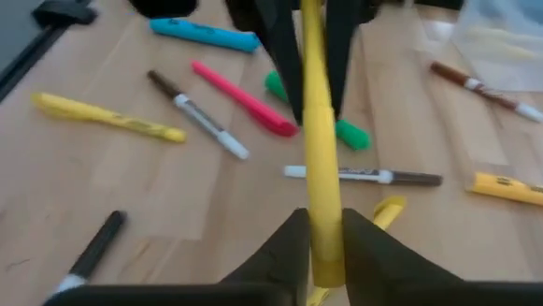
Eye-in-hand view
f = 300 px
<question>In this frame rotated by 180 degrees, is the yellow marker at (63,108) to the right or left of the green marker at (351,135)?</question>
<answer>right</answer>
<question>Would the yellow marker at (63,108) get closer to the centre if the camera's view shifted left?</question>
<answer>yes</answer>
